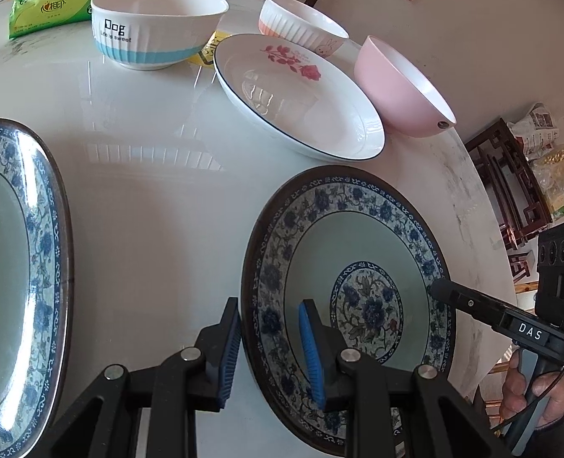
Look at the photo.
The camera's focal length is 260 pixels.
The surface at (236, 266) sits 14 cm from the camera.
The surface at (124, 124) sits 14 cm from the camera.
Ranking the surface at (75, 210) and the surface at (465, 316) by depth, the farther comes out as the surface at (465, 316).
